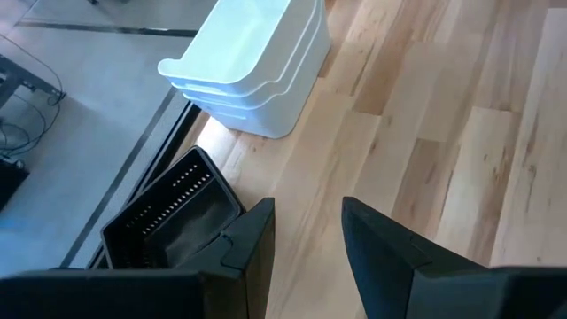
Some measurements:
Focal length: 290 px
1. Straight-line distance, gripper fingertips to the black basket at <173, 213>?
Estimated at 0.322 m.
